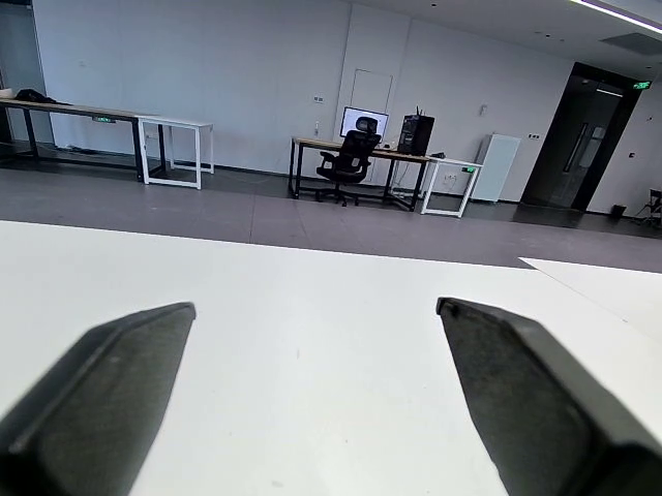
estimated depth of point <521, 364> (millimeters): 64
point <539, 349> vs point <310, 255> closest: point <539, 349>
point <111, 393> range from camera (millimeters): 61
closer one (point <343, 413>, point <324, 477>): point <324, 477>
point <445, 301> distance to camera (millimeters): 96
